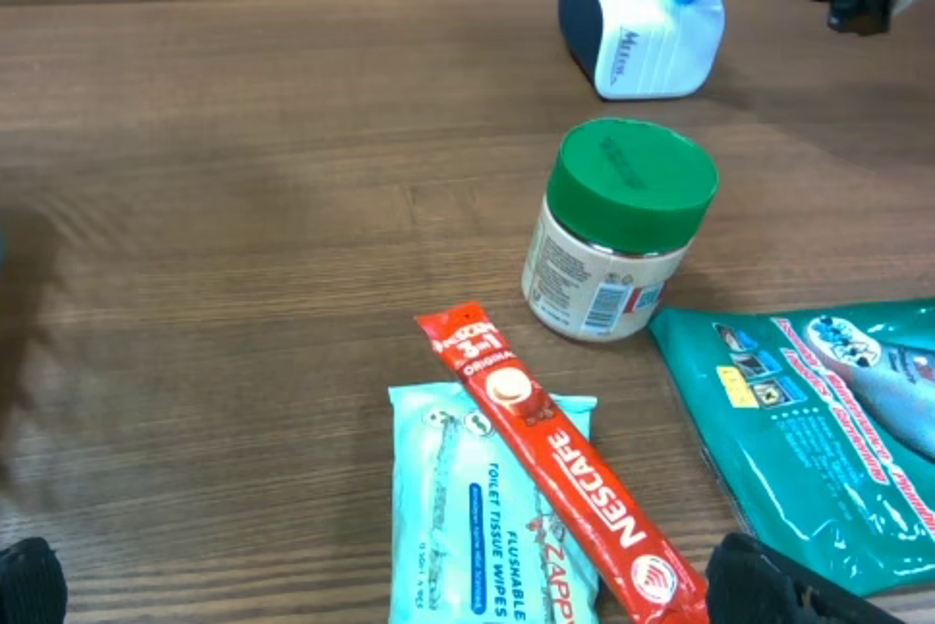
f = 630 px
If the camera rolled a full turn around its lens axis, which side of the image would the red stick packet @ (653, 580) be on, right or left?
right

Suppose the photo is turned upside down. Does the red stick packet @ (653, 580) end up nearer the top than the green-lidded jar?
yes

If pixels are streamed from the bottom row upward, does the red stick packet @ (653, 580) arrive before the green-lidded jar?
yes

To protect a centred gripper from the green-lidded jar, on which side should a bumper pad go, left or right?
right

